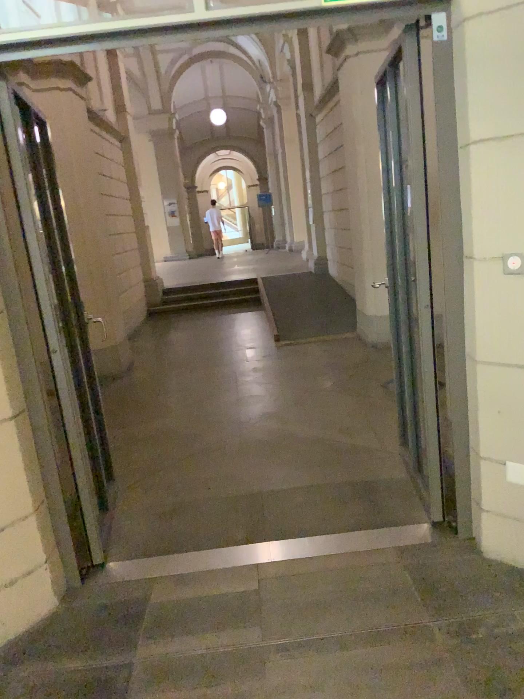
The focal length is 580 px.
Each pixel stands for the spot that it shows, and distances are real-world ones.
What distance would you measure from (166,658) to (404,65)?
7.99 ft

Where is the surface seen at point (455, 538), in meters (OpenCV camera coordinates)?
(0.85, 0.84, 2.56)

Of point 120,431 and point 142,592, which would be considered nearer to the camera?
point 142,592

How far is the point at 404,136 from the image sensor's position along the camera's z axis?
2.45 metres

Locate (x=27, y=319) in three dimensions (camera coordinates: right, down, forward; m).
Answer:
(-0.94, -0.11, 2.32)

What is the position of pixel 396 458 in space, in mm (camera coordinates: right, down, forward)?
(775, 650, 3396)

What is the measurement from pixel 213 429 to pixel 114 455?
73 centimetres

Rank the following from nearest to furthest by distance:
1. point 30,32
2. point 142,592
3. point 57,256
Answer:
point 30,32, point 142,592, point 57,256

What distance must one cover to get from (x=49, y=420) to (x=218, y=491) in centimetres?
117

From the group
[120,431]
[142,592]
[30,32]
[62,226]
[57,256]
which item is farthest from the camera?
[120,431]

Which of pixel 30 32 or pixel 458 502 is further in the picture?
pixel 458 502

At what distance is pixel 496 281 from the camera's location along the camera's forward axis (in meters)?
2.11

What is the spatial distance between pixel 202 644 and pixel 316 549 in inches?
27.0

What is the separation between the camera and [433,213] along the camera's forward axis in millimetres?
2281

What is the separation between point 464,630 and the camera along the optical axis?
2.01m

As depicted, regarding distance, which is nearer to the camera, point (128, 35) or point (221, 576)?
point (128, 35)

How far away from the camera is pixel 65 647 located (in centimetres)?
215

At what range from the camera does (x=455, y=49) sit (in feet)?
6.69

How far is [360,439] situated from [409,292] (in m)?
1.41

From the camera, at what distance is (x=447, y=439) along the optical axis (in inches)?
98.7

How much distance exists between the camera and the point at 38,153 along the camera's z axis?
2529mm

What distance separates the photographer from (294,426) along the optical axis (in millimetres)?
4117

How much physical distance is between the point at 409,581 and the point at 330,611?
0.35 m
